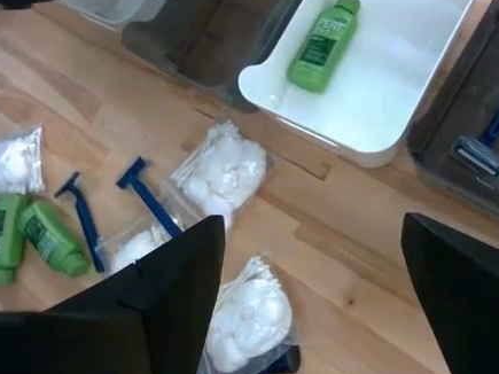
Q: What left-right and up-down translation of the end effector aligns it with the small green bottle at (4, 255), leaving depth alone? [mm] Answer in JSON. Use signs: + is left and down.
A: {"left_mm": 318, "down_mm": 172}
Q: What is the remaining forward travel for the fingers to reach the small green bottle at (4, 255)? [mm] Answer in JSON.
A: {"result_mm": 250}
